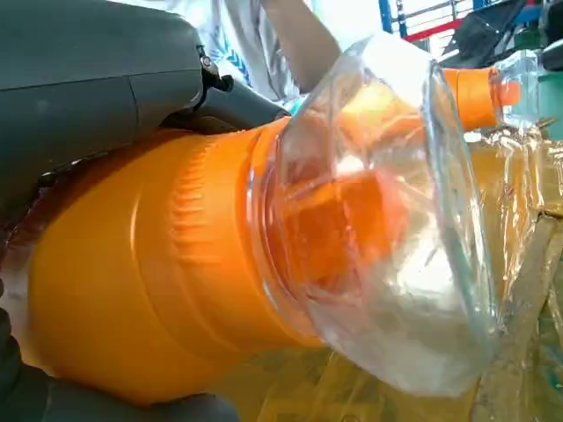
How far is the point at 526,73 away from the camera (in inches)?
12.50

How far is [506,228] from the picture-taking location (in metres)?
0.208

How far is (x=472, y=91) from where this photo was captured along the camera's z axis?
1.034 feet

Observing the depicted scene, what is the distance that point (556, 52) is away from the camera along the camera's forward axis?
1.877ft

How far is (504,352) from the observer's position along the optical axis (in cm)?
13.3

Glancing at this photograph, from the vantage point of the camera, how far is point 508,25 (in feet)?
1.988

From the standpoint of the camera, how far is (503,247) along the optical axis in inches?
7.55

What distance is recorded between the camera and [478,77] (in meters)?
0.321

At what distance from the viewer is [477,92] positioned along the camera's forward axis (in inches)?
12.35
